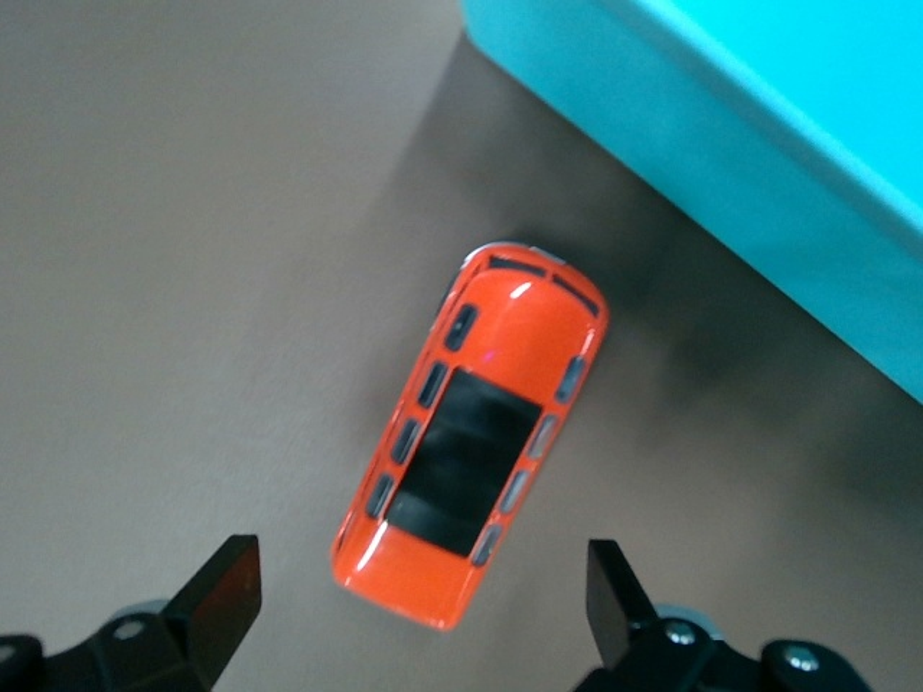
Getting the TCP in line with the bus at (473,473) takes 1.3 cm to the right and 2.4 cm up.
